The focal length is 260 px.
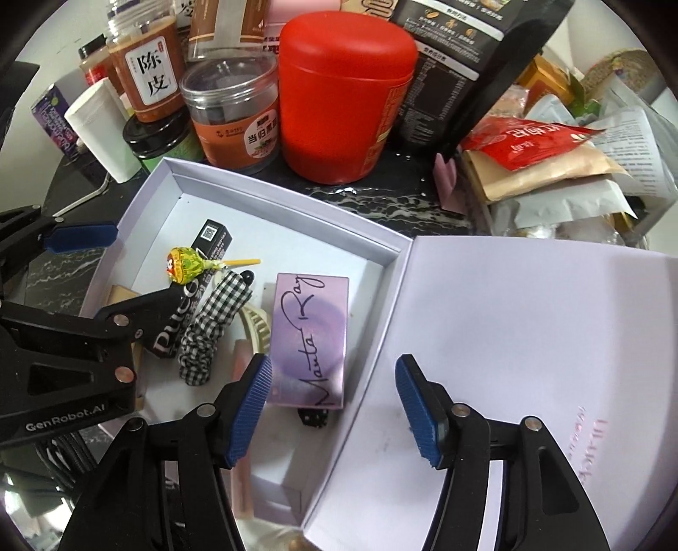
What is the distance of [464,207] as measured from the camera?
248 mm

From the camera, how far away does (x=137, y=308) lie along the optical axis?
9.2cm

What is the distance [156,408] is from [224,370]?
0.08 m

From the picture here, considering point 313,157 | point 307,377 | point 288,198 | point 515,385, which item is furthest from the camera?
point 313,157

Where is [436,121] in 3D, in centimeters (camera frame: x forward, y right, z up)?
(19.9, 9.8, 16.2)

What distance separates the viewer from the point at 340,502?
11.6 centimetres

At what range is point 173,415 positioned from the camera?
0.568 feet

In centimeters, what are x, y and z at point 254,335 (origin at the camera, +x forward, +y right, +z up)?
(18.2, -5.8, -3.4)

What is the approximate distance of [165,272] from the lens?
20.0 cm

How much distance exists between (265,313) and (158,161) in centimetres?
18.0

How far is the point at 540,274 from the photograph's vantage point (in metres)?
0.11

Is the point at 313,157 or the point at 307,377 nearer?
the point at 307,377

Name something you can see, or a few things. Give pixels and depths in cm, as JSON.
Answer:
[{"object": "purple packet", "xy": [311, 340], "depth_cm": 16.4}]

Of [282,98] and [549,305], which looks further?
[282,98]

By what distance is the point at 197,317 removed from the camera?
0.531ft

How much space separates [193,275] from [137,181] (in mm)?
186

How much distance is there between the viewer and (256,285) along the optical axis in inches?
8.20

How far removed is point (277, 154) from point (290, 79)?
109 mm
